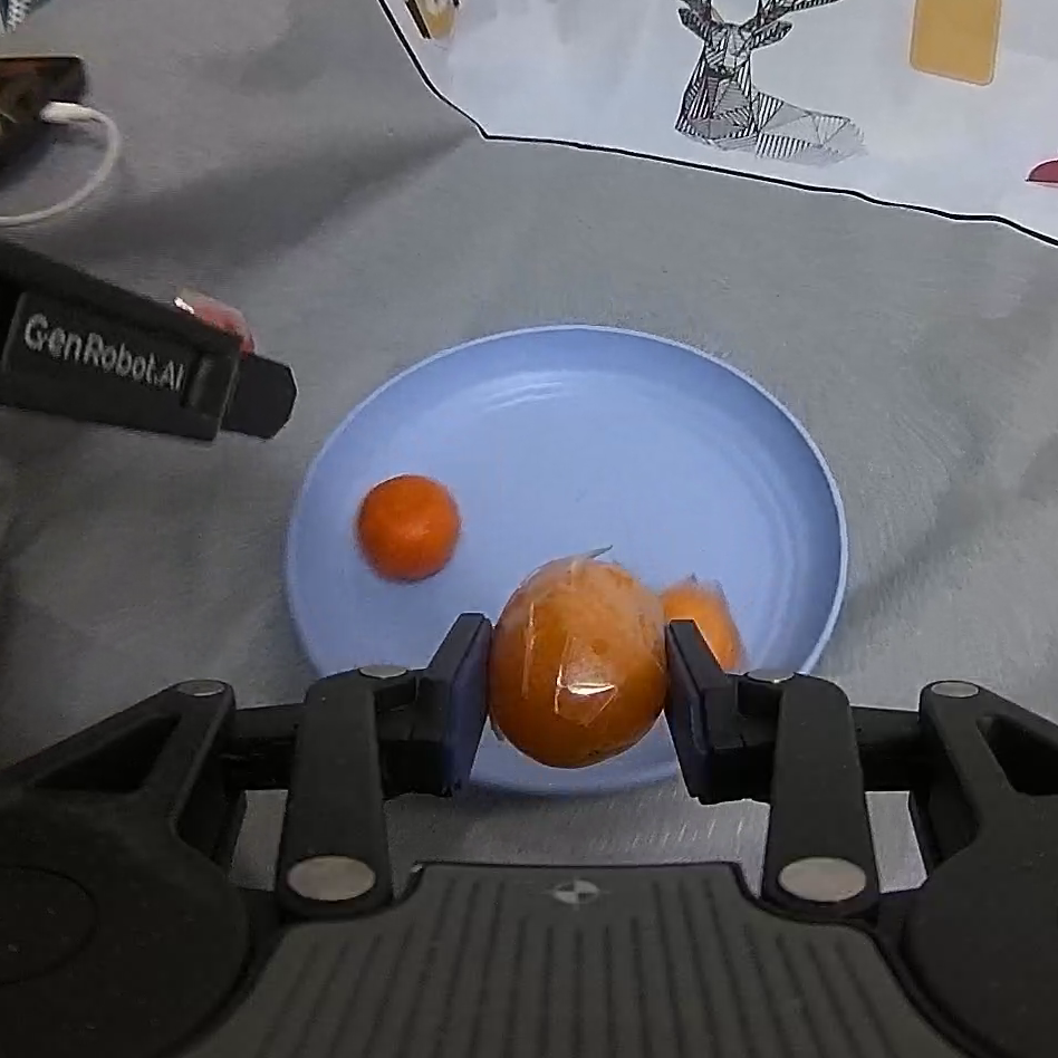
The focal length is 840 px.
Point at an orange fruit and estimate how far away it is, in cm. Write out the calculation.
Pixel: (410, 527)
Edges: (408, 474), (408, 583)
Size in the image = 583 - 474 = 109 px
Actual size: about 4.0 cm
Distance = focal length * actual size / size in the image = 840 * 4.0 / 109 = 30.8 cm
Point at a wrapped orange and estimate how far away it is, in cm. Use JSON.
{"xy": [577, 661], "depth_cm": 12.7}
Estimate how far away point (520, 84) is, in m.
0.556
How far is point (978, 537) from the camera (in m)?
0.310
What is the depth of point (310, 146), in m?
0.404
